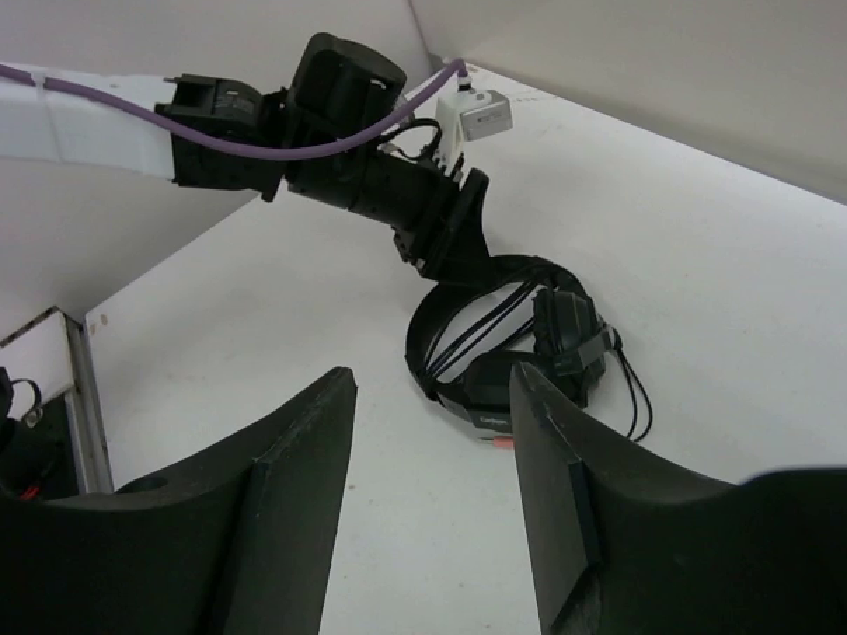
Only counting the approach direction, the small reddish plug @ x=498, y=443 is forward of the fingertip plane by 12.3 cm.
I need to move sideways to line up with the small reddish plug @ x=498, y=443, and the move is 4.4 cm to the right.
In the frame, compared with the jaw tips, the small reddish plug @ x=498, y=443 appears lower.
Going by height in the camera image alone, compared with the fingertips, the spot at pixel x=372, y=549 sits lower.
